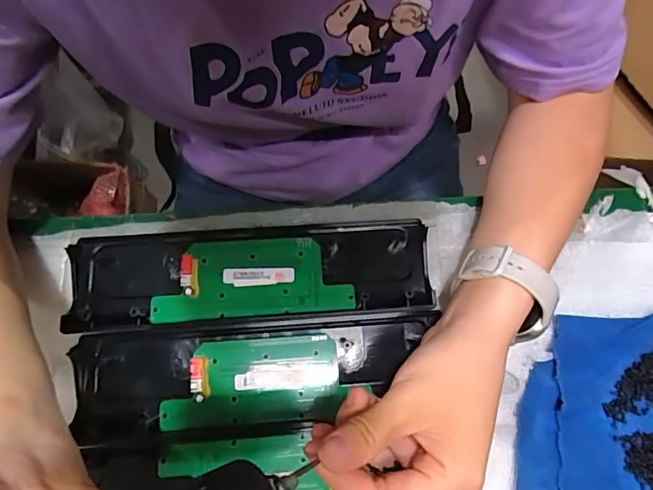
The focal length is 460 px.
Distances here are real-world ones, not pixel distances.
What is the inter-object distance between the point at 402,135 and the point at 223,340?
27.8cm

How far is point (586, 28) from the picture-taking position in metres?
0.293

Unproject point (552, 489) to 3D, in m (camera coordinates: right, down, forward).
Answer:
(0.151, 0.163, 0.304)

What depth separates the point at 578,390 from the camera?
1.006 ft

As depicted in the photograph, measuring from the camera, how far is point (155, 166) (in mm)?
1180

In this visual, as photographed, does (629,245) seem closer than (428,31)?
No

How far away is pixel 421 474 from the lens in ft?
0.718

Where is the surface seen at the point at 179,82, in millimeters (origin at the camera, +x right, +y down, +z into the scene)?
(-89, -98, 281)

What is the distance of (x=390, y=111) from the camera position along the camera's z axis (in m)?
0.359

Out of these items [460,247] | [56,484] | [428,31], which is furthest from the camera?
[460,247]

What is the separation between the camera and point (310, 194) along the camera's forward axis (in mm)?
508

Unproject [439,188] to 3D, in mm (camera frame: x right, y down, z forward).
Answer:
(137, -68, 559)

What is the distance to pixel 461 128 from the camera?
613 millimetres

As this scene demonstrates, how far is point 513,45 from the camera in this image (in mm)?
318

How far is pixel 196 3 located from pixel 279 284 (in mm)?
177

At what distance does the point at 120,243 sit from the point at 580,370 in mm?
335

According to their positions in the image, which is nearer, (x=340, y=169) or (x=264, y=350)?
(x=264, y=350)

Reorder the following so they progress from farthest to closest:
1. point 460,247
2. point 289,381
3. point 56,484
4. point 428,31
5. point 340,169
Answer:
point 340,169
point 460,247
point 289,381
point 428,31
point 56,484

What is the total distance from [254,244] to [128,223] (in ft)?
0.325

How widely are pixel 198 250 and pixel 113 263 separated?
0.207 ft

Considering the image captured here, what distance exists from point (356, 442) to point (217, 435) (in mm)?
124

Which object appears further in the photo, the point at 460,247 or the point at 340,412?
the point at 460,247

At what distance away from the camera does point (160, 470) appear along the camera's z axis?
0.296m
